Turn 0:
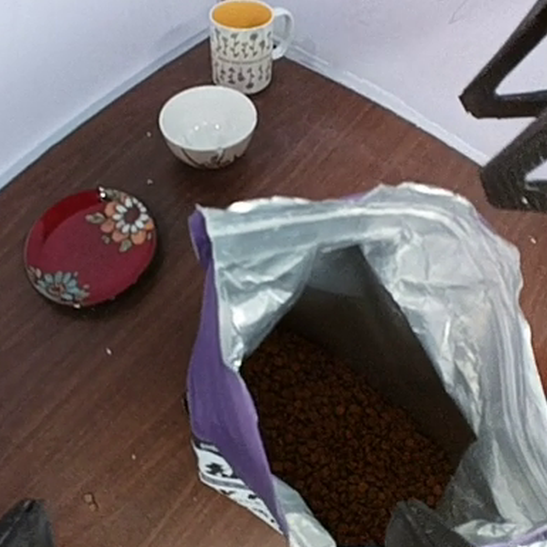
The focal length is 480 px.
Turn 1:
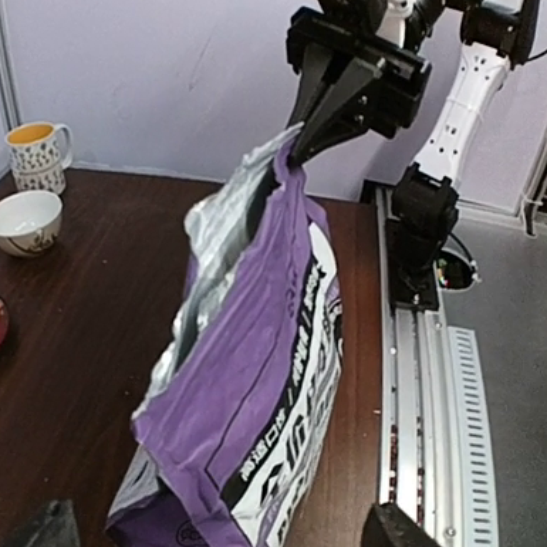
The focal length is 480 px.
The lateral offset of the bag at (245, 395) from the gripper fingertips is 0.9 cm to the right.
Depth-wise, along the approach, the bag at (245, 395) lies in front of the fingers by 8.5 cm.
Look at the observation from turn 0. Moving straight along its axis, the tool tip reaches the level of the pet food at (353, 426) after 22.3 cm.
